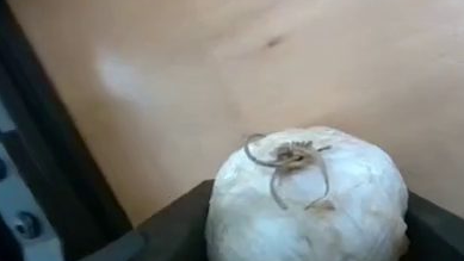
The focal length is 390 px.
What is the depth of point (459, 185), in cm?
10.2
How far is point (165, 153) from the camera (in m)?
0.130
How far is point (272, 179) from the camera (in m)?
0.083
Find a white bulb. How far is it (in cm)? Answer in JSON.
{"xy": [307, 216], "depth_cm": 7.8}
